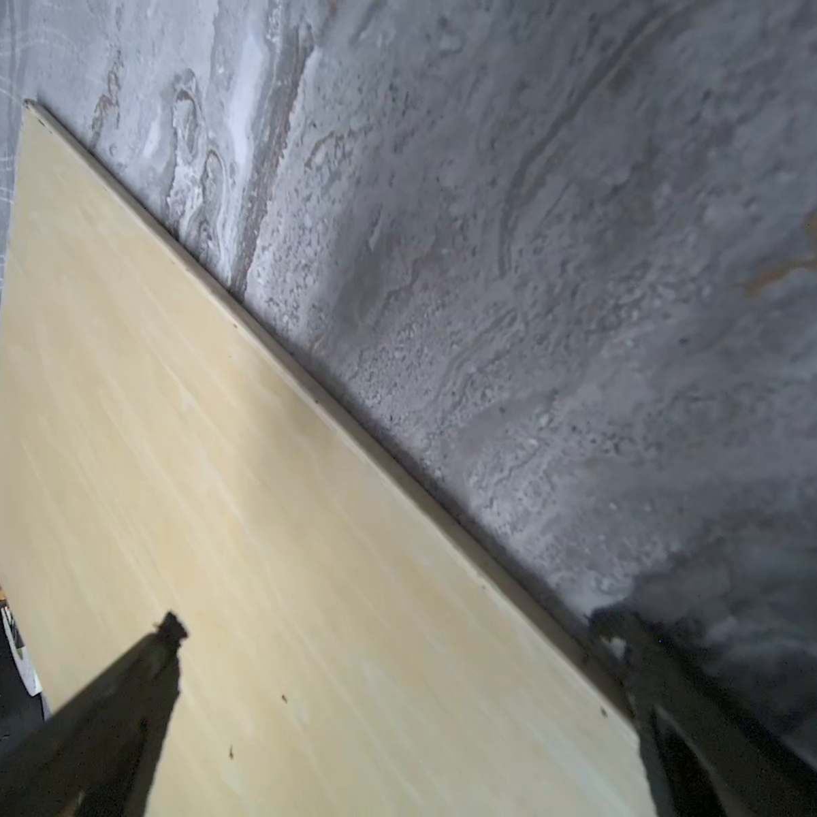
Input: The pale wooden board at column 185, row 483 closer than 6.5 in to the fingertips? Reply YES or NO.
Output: YES.
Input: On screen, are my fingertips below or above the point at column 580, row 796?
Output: Above.
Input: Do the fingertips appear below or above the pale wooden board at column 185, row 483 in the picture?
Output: Below.
